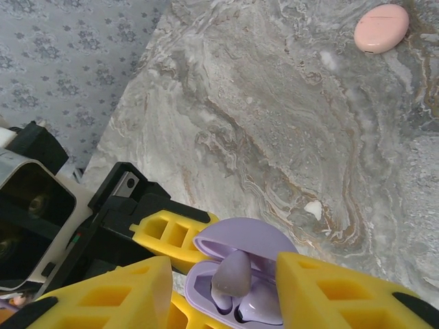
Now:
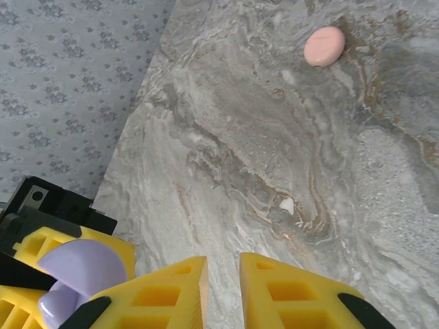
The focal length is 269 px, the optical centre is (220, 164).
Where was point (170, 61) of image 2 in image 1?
[182, 24]
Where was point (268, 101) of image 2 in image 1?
[300, 86]
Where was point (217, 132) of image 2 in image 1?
[234, 114]
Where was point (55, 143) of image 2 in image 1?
[44, 104]
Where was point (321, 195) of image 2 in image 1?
[356, 204]
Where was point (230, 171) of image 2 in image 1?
[247, 160]
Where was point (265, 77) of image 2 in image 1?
[299, 57]
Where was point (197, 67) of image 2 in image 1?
[214, 35]
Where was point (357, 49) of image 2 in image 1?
[422, 36]
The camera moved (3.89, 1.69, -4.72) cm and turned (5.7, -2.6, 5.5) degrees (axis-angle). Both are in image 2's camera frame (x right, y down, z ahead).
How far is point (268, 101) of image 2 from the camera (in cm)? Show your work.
Same point in image 1: (300, 86)
Lens distortion: small
With the camera's turn undone = (300, 86) rotated by (-5.7, 2.6, -5.5) degrees = (305, 106)
Shift in x = 305 - 268 = 37 px
Pixels from centre = 305 - 220 = 85 px
Depth = (focal length * move right - pixels from centre * move ahead) / shift = (269 * 3.89 - 85 * (-4.72)) / 37 = (1046.41 - (-401.2)) / 37 = 1447.61 / 37 = 39.1 cm
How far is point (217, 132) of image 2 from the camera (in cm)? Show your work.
Same point in image 1: (234, 114)
Lens distortion: small
With the camera's turn undone = (234, 114) rotated by (-5.7, 2.6, -5.5) degrees = (242, 139)
Shift in x = 242 - 217 = 25 px
Pixels from centre = 242 - 220 = 22 px
Depth = (focal length * move right - pixels from centre * move ahead) / shift = (269 * 3.89 - 22 * (-4.72)) / 25 = (1046.41 - (-103.84)) / 25 = 1150.25 / 25 = 46.0 cm
